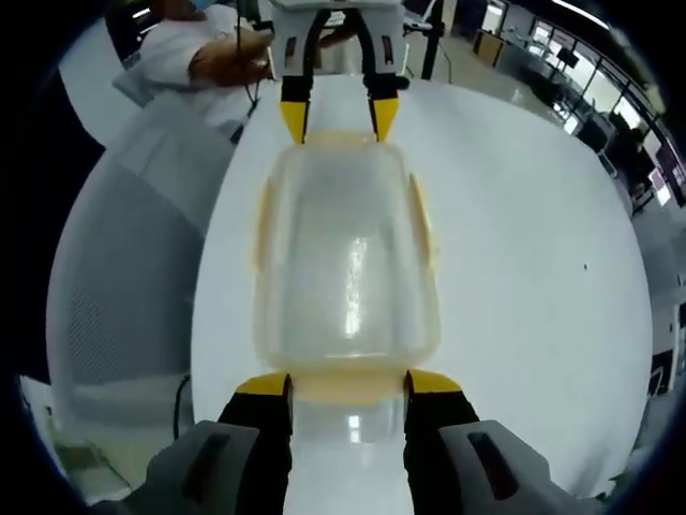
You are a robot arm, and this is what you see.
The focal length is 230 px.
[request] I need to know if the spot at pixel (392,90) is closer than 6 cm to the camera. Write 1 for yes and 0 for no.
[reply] 0
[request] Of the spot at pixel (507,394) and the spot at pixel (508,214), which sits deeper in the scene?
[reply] The spot at pixel (508,214).
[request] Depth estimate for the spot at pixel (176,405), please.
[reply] 17.4 cm.
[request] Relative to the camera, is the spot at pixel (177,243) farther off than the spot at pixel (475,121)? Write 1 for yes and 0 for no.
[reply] 0
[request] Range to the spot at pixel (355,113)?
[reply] 33.2 cm.
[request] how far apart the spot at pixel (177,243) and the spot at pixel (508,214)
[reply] 45.6 cm.
